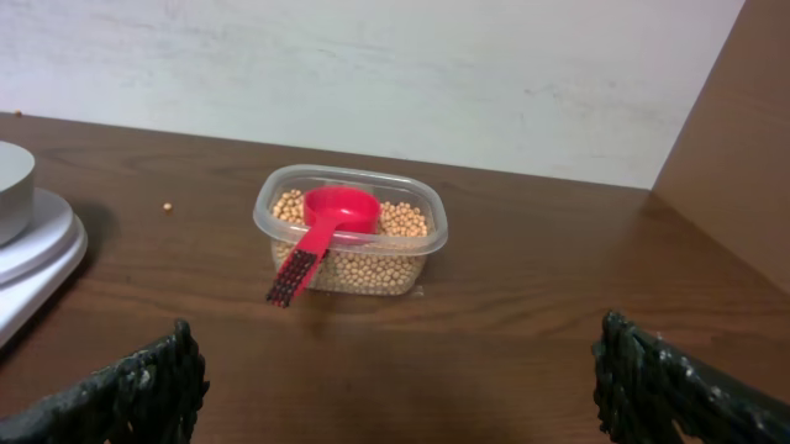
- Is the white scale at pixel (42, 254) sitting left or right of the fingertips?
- left
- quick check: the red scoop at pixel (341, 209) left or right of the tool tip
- left
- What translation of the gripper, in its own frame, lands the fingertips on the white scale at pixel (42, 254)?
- left 248 millimeters, then down 68 millimeters, then forward 172 millimeters
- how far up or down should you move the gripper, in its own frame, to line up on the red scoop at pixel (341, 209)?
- down 67 millimeters
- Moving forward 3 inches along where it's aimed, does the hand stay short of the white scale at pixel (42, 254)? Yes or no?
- yes
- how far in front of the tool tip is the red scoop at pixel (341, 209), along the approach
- 254 millimeters
